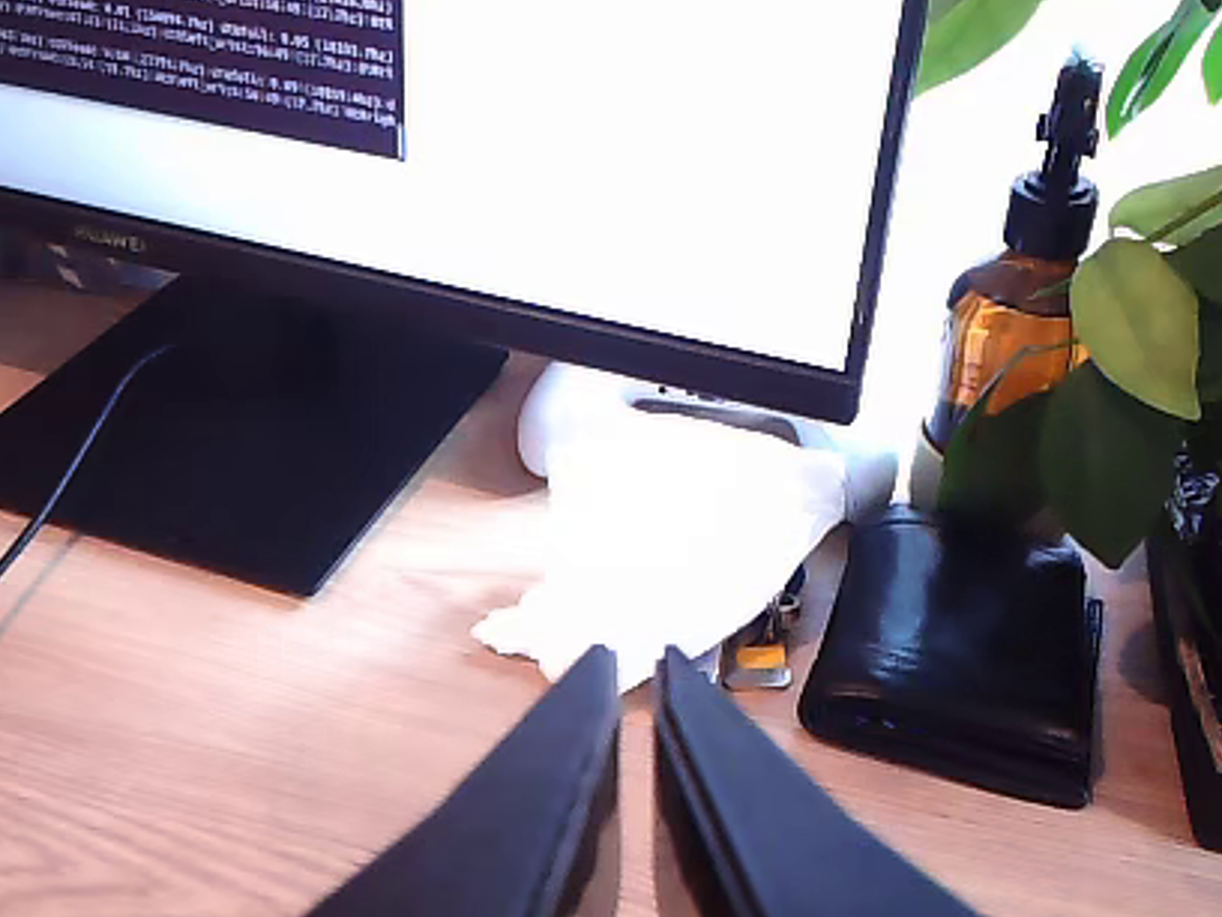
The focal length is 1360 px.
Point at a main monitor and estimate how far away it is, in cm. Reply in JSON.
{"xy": [450, 16], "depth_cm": 41.2}
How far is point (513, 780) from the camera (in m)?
0.100
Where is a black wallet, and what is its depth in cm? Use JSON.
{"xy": [956, 669], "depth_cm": 45.3}
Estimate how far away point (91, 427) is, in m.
0.588
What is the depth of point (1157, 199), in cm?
37.8
